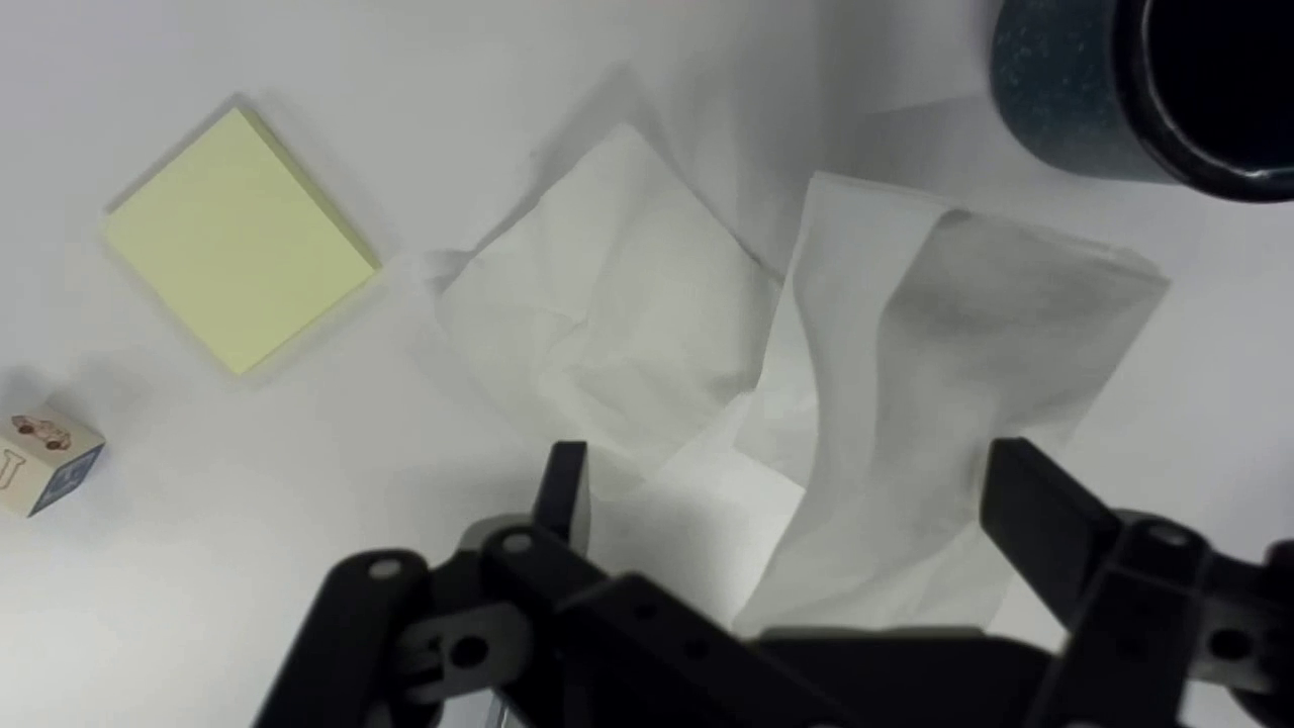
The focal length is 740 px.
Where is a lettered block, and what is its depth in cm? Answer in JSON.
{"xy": [45, 460], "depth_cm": 30.6}
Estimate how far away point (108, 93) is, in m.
0.289
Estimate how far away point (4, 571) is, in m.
0.358
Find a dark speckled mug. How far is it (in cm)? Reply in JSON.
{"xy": [1073, 112], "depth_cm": 23.4}
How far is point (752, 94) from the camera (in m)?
0.290
